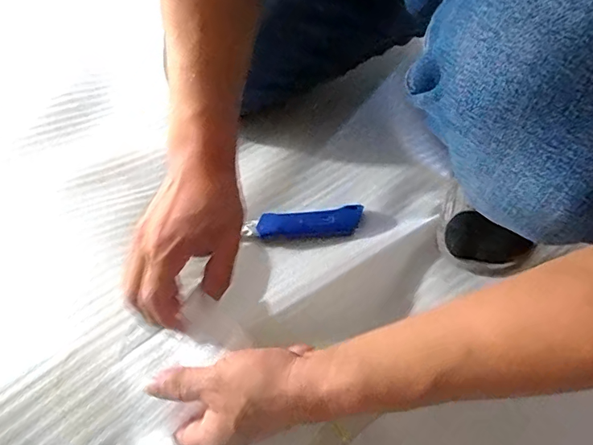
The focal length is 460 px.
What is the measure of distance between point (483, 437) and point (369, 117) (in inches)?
16.43

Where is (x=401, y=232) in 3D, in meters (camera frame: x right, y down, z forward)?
(0.123, 0.011, 0.538)

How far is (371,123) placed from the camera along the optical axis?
0.638 meters

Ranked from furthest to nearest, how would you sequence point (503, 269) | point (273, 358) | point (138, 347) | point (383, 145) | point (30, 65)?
point (30, 65) > point (383, 145) > point (503, 269) > point (138, 347) > point (273, 358)

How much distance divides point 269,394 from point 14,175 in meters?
1.001

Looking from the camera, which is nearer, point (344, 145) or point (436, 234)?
point (436, 234)

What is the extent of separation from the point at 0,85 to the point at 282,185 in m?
0.787

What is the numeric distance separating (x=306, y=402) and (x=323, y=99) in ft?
1.596

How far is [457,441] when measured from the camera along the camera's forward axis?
0.433m

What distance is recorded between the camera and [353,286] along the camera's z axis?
0.482m

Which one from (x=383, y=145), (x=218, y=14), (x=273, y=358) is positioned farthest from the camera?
(x=383, y=145)

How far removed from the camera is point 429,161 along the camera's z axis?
60.0 centimetres

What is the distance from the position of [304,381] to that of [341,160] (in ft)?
1.174

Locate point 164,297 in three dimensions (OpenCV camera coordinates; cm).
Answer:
(-10.2, 5.8, 35.7)

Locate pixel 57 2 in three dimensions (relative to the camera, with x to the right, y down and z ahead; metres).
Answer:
(-0.504, -0.466, 0.979)

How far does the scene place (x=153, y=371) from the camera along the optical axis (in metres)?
0.389

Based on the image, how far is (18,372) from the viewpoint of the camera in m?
1.052

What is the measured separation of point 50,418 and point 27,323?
2.697 feet

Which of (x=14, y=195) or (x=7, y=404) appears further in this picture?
(x=14, y=195)

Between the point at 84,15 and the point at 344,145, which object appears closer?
the point at 344,145

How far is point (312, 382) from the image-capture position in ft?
0.992

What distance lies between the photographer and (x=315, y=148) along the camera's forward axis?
61.0 centimetres

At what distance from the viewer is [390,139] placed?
0.621 metres
